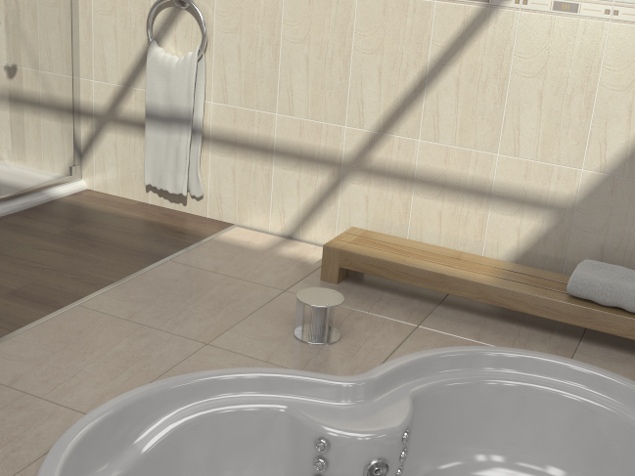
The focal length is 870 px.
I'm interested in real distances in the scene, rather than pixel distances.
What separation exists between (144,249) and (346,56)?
106cm

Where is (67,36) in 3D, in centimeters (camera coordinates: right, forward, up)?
(-106, 373, 85)

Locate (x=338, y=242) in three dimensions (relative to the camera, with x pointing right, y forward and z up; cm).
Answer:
(8, 317, -2)

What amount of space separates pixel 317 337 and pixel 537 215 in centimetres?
97

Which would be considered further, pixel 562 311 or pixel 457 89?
pixel 457 89

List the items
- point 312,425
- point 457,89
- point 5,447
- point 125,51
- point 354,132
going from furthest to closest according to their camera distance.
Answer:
point 125,51 → point 354,132 → point 457,89 → point 312,425 → point 5,447

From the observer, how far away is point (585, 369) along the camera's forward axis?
8.60 ft

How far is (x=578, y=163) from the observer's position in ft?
9.81

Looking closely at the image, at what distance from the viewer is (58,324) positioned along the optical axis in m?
2.69

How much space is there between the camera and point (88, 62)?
3.81m

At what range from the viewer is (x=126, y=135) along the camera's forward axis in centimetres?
382

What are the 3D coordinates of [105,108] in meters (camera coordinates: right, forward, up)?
(-0.93, 3.84, 0.57)

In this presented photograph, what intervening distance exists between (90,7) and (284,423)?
2.16 meters

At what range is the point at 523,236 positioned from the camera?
315 cm

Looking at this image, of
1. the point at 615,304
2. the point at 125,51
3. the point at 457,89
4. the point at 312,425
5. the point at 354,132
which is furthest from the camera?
the point at 125,51

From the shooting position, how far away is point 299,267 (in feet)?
10.8

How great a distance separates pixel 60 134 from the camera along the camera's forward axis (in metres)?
3.81

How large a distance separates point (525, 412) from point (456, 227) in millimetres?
833

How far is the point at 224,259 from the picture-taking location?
3.30m

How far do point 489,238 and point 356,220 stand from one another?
54 cm

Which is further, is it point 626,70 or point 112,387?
point 626,70

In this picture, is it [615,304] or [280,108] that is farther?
[280,108]

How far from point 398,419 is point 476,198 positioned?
1.09 metres
